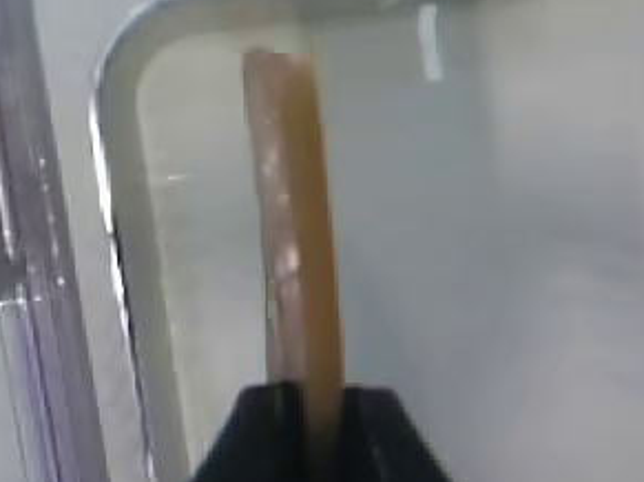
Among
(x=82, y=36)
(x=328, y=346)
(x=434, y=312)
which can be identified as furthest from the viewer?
(x=434, y=312)

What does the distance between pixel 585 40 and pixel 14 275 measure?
17.5 centimetres

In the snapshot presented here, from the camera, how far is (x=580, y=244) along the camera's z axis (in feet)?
1.048

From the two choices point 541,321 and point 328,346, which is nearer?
point 328,346

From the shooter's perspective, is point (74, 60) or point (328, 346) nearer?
point (328, 346)

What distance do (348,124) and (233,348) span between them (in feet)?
0.236

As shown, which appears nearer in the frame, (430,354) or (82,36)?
(82,36)

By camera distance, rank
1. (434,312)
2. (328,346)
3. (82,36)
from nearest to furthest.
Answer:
1. (328,346)
2. (82,36)
3. (434,312)

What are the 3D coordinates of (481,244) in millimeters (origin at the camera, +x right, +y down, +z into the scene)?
(46, 1, 317)

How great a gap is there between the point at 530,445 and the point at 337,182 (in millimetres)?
97

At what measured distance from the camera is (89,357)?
1.003ft

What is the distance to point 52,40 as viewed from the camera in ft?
0.959

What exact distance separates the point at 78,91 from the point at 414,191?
99mm

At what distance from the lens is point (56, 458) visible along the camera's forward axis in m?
0.310

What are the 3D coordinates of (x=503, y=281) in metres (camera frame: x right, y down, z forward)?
(0.053, 0.012, 0.319)

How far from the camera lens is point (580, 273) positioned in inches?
12.62

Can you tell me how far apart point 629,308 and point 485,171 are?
0.196 feet

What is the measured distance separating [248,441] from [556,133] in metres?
0.231

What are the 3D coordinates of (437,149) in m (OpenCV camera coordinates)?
(0.033, -0.027, 0.312)

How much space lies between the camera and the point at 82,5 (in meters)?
0.293

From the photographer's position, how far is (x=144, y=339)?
0.306m

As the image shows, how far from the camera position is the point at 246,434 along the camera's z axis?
4.09 inches

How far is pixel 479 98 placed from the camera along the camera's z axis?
311 mm
